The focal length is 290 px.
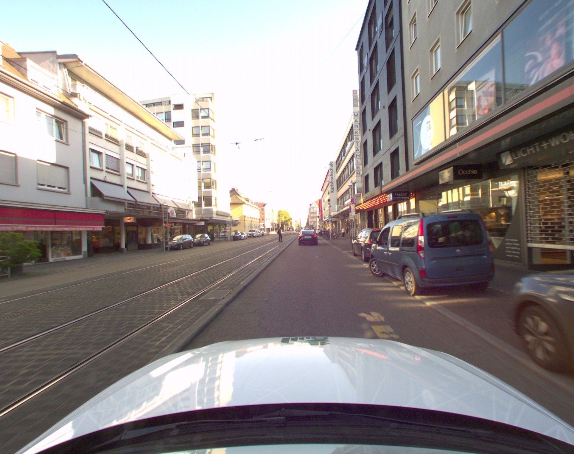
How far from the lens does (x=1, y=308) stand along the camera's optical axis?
6.46 meters

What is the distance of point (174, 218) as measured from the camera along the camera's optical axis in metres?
33.9

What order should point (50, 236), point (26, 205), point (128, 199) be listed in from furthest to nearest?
1. point (128, 199)
2. point (50, 236)
3. point (26, 205)

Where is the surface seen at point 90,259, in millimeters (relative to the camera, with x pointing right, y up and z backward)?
(-13841, -2272, -21269)

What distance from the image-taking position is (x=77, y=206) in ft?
71.3

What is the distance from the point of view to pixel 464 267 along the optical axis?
582 centimetres

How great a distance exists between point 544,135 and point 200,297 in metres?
8.81

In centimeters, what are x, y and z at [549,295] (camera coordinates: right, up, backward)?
(267, -69, -280)

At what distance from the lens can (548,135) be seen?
6462 mm

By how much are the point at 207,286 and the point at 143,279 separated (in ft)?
9.99

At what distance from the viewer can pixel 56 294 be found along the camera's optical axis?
25.4ft

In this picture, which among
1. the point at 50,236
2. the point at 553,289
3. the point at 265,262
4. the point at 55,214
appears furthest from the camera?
the point at 50,236

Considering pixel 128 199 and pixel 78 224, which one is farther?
pixel 128 199

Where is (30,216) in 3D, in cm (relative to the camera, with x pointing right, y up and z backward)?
(-1393, 57, -1653)

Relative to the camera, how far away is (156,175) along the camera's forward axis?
34098 millimetres

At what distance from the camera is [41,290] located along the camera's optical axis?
8.46 metres

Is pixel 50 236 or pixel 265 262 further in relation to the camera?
pixel 50 236

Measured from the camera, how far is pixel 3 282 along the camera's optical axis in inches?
467

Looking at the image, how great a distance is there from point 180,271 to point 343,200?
39557 mm

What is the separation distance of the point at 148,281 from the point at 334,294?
5.90 metres

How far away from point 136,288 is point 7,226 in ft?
40.8

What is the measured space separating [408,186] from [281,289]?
12.2 metres

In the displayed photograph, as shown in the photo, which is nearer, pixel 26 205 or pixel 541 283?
pixel 541 283
